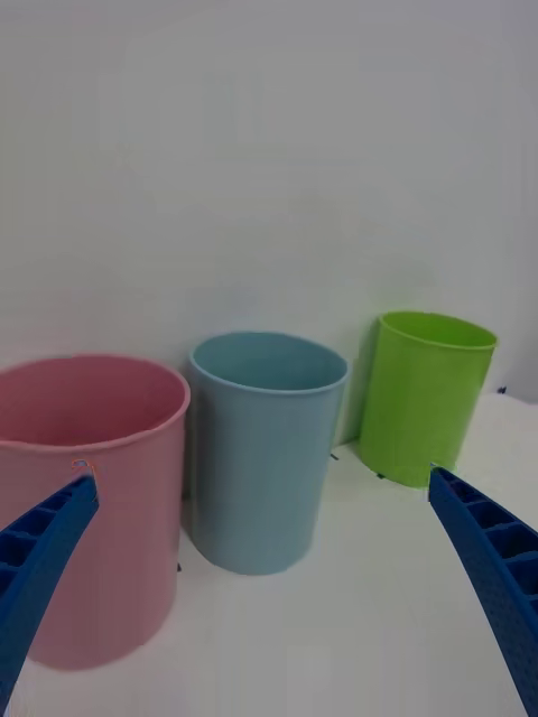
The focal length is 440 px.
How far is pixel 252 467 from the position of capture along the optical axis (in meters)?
0.419

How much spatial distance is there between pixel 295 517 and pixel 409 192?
0.454 m

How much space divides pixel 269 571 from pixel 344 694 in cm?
13.5

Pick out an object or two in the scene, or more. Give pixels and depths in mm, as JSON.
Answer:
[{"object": "pink bin", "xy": [126, 538], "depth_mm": 329}, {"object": "light blue bin", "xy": [262, 458], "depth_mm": 415}, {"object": "bright green bin", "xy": [426, 391], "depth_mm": 589}]

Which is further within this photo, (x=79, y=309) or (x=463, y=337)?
(x=463, y=337)

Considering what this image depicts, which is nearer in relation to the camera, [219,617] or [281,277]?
[219,617]

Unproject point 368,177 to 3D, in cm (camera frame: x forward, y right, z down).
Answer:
(55.6, 12.8, -23.3)

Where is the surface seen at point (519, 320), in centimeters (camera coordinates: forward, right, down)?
(92.0, 53.0, -8.4)

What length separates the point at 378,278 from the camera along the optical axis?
0.633 meters

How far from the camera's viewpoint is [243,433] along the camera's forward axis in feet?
1.330

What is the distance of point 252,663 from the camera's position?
14.98 inches

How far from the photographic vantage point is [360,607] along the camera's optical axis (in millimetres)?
443

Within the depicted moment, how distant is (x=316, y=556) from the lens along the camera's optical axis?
0.503 meters

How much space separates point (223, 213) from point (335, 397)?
22.6 cm

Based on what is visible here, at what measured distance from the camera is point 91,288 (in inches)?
16.45

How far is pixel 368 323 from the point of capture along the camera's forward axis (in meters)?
0.656

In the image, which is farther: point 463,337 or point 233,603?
point 463,337

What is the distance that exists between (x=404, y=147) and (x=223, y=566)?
0.558 metres
